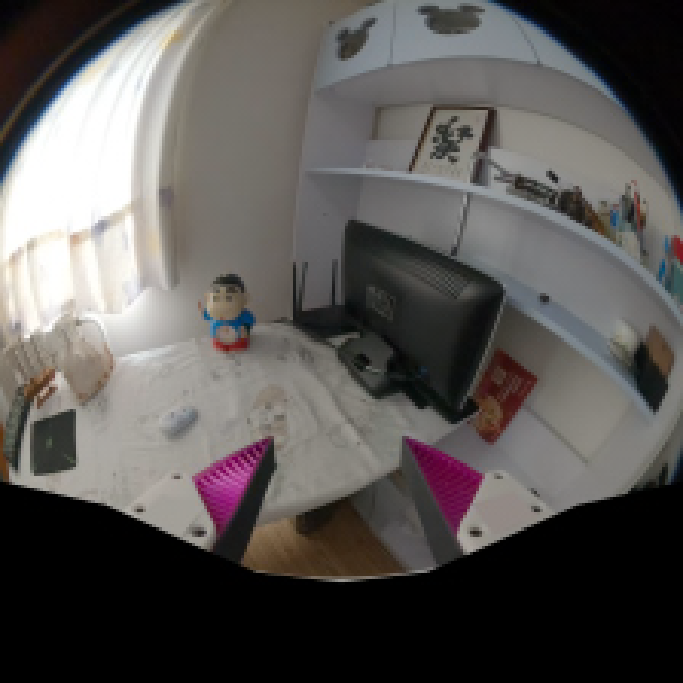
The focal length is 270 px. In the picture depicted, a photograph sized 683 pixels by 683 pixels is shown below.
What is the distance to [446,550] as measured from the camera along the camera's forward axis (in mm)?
64

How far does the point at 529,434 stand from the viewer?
0.69m

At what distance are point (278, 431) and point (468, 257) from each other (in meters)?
0.71

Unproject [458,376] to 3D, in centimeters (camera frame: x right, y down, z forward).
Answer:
(26.1, 8.1, 55.2)

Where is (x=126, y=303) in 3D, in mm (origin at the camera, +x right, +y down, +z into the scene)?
(-716, -123, 660)

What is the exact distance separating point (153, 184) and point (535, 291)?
3.779ft

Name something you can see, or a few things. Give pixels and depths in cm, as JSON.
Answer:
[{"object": "white desk", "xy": [291, 428], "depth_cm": 56.9}, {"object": "small pale mouse", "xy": [178, 422], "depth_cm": 48.9}, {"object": "wooden floor", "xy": [330, 544], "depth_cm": 102.3}, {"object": "black monitor", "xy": [422, 315], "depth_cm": 55.4}]

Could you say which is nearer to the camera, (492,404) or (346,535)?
(492,404)

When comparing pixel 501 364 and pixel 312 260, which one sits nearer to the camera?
pixel 501 364

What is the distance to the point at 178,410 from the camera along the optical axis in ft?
1.69

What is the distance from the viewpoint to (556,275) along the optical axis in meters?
0.51

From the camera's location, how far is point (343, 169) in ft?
2.17

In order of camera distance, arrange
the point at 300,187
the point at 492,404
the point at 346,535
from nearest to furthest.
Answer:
the point at 492,404
the point at 300,187
the point at 346,535

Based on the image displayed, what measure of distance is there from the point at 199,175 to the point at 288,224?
1.348 feet

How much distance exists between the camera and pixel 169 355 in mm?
687

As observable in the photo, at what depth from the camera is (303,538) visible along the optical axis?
103.2 cm

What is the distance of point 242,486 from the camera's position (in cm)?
9.6

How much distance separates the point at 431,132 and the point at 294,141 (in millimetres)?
501
